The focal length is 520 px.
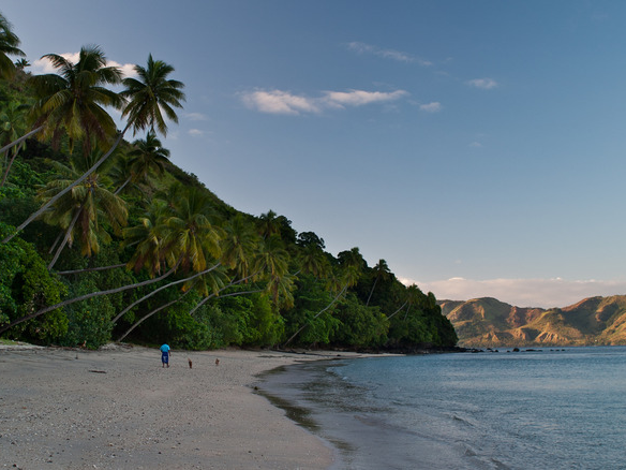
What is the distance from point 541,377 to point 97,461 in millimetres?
36702

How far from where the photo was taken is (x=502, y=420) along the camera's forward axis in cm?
1538

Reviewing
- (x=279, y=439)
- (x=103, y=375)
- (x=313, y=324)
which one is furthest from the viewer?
(x=313, y=324)

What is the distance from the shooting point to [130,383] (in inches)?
573

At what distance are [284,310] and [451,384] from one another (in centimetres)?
3760

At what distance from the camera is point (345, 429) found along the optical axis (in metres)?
11.3

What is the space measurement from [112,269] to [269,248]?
23.5m

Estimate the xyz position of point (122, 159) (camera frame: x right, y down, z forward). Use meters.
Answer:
(-13.65, -5.41, 36.19)

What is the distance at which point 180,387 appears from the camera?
15.3 meters

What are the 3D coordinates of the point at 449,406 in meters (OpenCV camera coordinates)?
(4.68, 5.90, 18.24)

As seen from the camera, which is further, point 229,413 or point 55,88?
point 55,88

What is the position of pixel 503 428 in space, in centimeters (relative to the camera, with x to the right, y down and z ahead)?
(488, 499, 1374)

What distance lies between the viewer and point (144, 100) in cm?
2519

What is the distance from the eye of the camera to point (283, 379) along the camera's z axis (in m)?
25.2

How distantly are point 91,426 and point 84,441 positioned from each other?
115 centimetres

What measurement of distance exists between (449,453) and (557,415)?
887cm

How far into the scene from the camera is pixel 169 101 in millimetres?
25771

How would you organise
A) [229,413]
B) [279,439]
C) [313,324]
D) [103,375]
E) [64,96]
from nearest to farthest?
1. [279,439]
2. [229,413]
3. [103,375]
4. [64,96]
5. [313,324]

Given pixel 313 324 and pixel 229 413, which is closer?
pixel 229 413

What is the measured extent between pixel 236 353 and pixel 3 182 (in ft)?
74.9

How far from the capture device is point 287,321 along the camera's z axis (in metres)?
62.2

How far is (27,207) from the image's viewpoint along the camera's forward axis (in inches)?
959

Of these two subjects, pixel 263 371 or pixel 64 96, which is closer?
pixel 64 96
